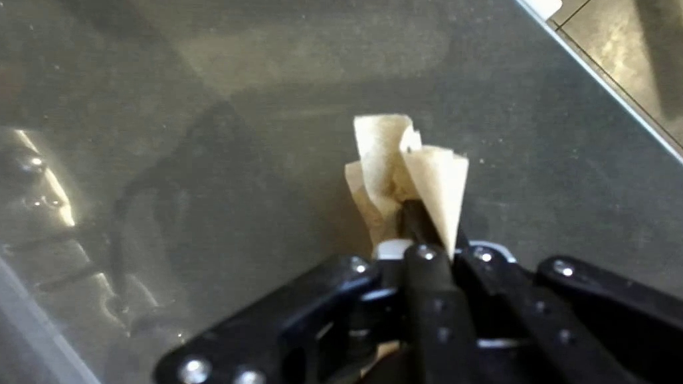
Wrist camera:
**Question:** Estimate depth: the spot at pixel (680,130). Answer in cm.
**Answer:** Estimated at 92.0 cm.

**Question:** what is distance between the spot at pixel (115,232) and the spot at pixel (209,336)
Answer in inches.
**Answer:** Around 6.3 in.

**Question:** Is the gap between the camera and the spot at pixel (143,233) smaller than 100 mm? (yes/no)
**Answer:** no

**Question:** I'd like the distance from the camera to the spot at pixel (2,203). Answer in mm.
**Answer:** The depth is 251 mm.

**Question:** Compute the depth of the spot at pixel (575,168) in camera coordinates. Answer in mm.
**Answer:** The camera is 162 mm from the spot at pixel (575,168).

